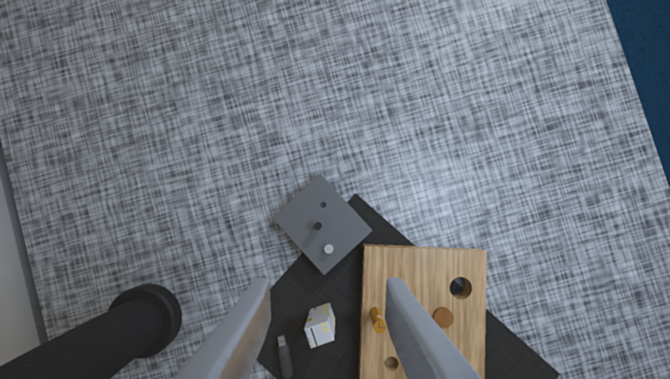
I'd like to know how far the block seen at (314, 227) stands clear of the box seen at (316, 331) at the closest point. 4.0 centimeters.
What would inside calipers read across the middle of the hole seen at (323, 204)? 0.8 centimeters.
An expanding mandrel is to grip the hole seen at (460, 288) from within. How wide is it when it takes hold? 2.8 centimeters.
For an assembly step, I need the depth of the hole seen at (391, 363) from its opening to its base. 1.5 centimeters.
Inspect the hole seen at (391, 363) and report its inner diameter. 1.8 centimeters.
